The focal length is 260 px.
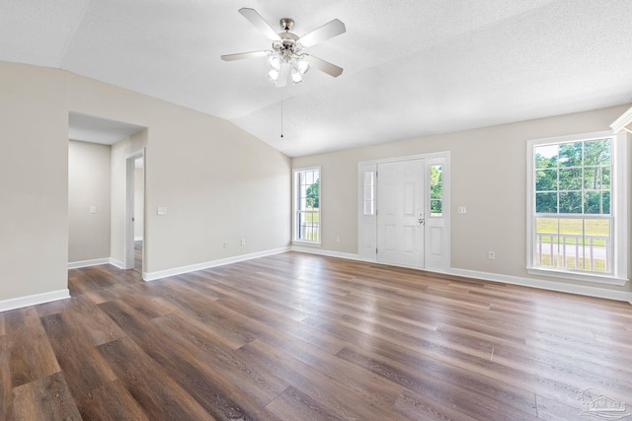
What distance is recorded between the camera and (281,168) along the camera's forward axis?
264 inches

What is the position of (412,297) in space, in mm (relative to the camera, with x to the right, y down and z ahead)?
(1271, 1147, 3479)

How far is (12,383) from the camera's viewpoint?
1.79 meters

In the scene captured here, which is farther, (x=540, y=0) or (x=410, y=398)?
(x=540, y=0)

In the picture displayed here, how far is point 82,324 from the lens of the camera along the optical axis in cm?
268

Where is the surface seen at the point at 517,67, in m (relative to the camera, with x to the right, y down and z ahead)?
(2.30, -1.63, 3.00)

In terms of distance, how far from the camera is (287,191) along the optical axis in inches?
272

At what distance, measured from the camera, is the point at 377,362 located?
2039 millimetres

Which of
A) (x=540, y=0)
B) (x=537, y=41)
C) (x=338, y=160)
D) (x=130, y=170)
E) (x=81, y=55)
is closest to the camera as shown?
(x=540, y=0)

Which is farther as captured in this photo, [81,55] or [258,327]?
[81,55]

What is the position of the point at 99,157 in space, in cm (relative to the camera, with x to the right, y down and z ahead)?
(-441, -109, 536)

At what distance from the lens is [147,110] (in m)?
4.17

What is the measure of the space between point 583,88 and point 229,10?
4.10m

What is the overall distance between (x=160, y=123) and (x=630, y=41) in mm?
5838

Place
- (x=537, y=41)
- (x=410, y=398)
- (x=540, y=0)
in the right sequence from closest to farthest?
(x=410, y=398)
(x=540, y=0)
(x=537, y=41)

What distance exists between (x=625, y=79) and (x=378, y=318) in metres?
3.86

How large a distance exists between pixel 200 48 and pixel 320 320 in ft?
10.8

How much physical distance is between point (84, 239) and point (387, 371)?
6080 mm

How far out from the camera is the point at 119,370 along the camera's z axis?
1934mm

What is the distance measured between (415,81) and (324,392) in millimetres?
3599

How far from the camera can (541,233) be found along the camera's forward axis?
13.1 ft

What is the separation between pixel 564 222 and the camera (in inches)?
151

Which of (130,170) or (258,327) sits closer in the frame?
(258,327)
